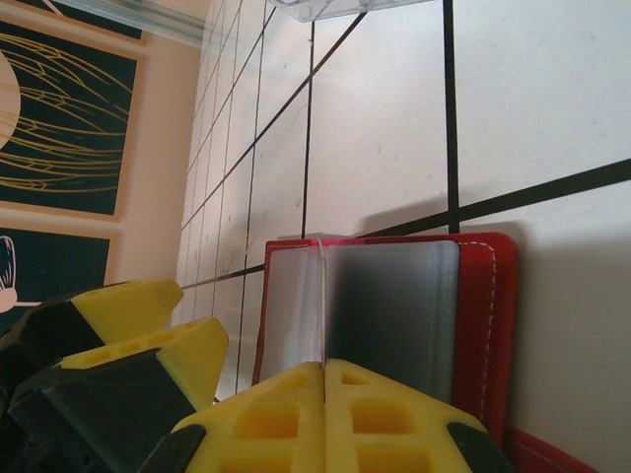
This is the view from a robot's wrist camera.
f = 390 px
In terms of distance to the camera, which is greater: point [399, 121] or point [292, 98]? Answer in JSON. -> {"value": "point [292, 98]"}
I want to know how far point [577, 196] is from the camera. [inches] Answer in JSON. -> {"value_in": 3.0}
Estimate the depth separation of point [268, 118] relative to point [282, 341]. [inches] Answer in JSON. -> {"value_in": 3.6}
Give the depth of point [608, 329] relative to the camera. [inches] Answer in JSON. -> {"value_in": 2.7}
How far back from the lens is point [26, 79] in inches? Answer in JSON. -> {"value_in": 26.0}
